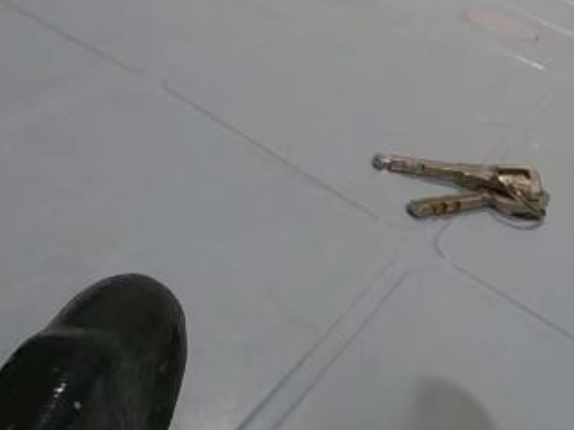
Input: From the camera, how far is the surface at (143, 68), in cm? No need to be exact.
Output: 26
Input: Next: the surface at (405, 200) or the surface at (282, 380), which is closer to the camera?
Output: surface at (282, 380)
Input: How distant is the surface at (496, 236) from the surface at (143, 68), in cm? No need to be exact.
Output: 13
Input: Which one is more distant from the lens: the surface at (516, 9) or the surface at (496, 236)?
Output: surface at (516, 9)
